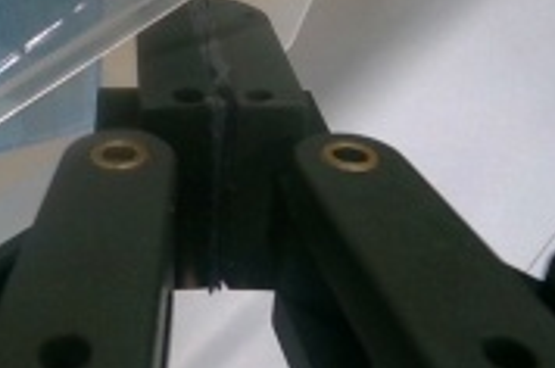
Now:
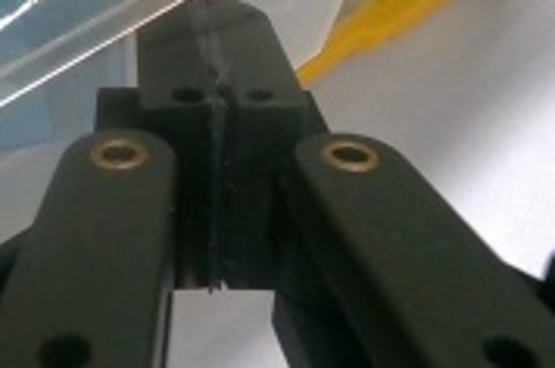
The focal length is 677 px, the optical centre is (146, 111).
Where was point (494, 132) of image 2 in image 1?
[387, 70]
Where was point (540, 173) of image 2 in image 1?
[430, 104]
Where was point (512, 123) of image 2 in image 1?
[405, 61]
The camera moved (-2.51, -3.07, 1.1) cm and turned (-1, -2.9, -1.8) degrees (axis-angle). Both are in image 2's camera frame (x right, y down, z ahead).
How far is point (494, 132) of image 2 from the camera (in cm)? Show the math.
Match in image 1: (387, 70)
Lens distortion: small
With the camera's turn undone = (387, 70) rotated by (1, 2.9, 1.8) degrees = (428, 65)
Parallax in y = 65 - 132 = -67 px
Pixels from centre = 65 - 111 = -46 px
Depth = (focal length * move down - pixels from centre * move ahead) / parallax = (677 * (-3.07) - (-46) * 1.1) / (-67) = (-2078.39 - (-50.6)) / (-67) = -2027.79 / (-67) = 30.3 cm
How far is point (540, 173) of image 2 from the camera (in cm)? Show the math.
Match in image 1: (430, 104)
Lens distortion: small
With the camera's turn undone = (430, 104) rotated by (1, 2.9, 1.8) degrees = (472, 102)
Parallax in y = 102 - 173 = -71 px
Pixels from centre = 102 - 111 = -9 px
Depth = (focal length * move down - pixels from centre * move ahead) / parallax = (677 * (-3.07) - (-9) * 1.1) / (-71) = (-2078.39 - (-9.9)) / (-71) = -2068.49 / (-71) = 29.1 cm
